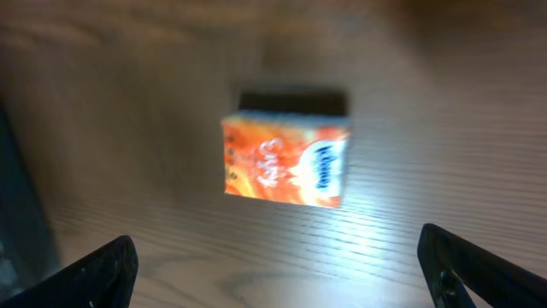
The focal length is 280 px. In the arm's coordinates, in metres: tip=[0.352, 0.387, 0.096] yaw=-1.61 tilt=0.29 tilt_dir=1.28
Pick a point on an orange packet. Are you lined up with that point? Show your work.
Orange packet: at (284, 148)
Spot straight below the gripper: (307, 168)
Error right in the image ~ -0.014 m
Error up in the image ~ 0.011 m
Image right, in the arm's axes = (cos(yaw), sin(yaw)) = (cos(-1.61), sin(-1.61)) = (-0.039, -0.999)
Image up, in the arm's axes = (-sin(yaw), cos(yaw)) = (0.999, -0.039)
Move = error right * image right + error up * image up = -0.014 * (-0.039, -0.999) + 0.011 * (0.999, -0.039) = (0.012, 0.014) m
Goal = tip + move = (0.352, 0.387) + (0.012, 0.014) = (0.364, 0.401) m
Length of the move = sqrt(0.012**2 + 0.014**2) = 0.018 m
Lined up (within 0.02 m)? 0.018 < 0.02, so yes
